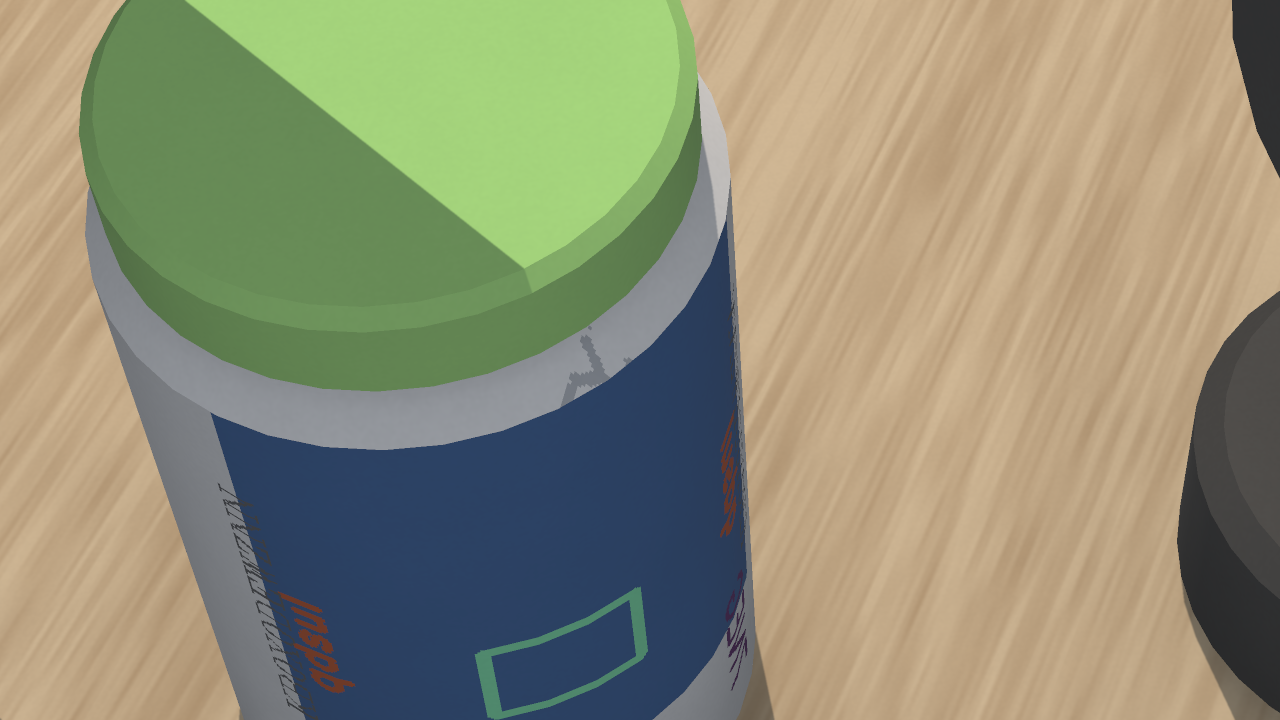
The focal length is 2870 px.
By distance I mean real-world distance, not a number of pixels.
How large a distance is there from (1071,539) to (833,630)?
41 millimetres

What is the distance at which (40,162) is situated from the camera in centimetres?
50.8

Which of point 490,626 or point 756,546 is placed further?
point 756,546

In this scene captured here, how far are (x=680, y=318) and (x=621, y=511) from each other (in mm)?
29

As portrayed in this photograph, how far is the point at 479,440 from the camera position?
328mm

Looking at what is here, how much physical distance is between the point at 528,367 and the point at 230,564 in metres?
0.059

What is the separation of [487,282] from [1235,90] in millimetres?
225

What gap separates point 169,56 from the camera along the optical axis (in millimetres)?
339

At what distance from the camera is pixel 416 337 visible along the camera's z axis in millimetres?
316

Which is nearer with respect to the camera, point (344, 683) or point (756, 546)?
point (344, 683)

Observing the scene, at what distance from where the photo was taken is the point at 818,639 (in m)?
0.439

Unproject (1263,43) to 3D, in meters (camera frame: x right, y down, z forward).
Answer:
(0.077, -0.039, 0.354)

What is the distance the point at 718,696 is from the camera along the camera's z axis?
0.411 m

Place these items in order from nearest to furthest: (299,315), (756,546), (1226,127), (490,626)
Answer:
1. (299,315)
2. (490,626)
3. (756,546)
4. (1226,127)

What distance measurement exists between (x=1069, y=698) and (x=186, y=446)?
152 millimetres

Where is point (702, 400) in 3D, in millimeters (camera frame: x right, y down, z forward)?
(8, 5, 356)

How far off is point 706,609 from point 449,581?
0.052 metres

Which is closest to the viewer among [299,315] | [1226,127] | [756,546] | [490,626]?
[299,315]

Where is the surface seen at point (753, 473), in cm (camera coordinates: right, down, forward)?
(1.8, 1.8, 45.9)

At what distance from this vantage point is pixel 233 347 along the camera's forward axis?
32.4 centimetres

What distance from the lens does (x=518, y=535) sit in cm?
34.5

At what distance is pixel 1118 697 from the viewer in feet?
1.411
